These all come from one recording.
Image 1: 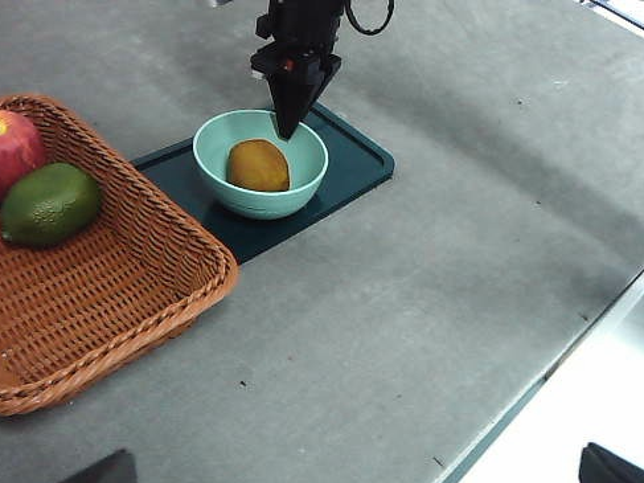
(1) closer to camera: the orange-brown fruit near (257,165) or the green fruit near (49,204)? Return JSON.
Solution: {"value": "green fruit"}
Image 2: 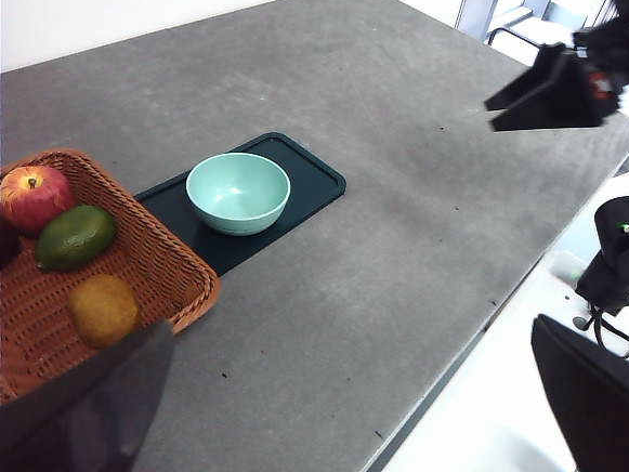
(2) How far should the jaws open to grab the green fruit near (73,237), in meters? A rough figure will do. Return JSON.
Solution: {"value_m": 0.06}
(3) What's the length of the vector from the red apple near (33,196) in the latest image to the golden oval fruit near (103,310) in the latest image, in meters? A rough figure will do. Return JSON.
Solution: {"value_m": 0.15}
